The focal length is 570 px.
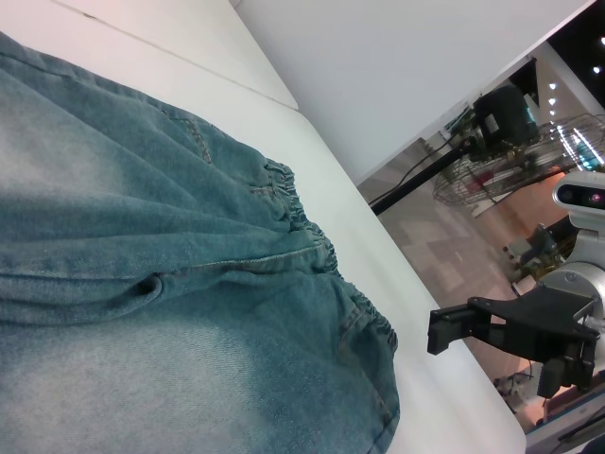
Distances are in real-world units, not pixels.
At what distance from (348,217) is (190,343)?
0.455m

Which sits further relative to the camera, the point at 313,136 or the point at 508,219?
the point at 508,219

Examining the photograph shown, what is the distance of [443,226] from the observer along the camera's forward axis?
17.386 feet

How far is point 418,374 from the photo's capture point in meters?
0.598

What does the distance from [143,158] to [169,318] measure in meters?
0.131

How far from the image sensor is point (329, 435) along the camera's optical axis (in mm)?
364

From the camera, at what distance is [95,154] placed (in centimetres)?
35.2

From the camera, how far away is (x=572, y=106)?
6.670 m

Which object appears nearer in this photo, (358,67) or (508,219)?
(358,67)

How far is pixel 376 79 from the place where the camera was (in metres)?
0.906

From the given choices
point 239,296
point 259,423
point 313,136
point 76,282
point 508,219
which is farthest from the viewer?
point 508,219

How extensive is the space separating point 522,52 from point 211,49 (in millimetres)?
443

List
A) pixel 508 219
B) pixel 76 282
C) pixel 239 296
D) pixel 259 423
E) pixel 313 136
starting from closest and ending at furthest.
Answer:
pixel 76 282, pixel 259 423, pixel 239 296, pixel 313 136, pixel 508 219

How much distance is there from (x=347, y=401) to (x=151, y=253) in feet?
0.593

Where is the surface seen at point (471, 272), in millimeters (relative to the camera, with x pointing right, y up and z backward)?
(1516, -366, -5019)

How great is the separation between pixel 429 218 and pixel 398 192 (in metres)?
3.301

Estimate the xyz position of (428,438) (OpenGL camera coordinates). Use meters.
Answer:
(0.118, -0.186, -0.519)

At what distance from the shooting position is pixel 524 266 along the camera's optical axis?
21.353 feet

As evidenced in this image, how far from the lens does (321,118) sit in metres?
0.939

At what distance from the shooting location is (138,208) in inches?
13.32

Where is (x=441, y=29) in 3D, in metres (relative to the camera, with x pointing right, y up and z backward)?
(0.217, 0.300, -0.867)

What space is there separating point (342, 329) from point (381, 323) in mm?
59
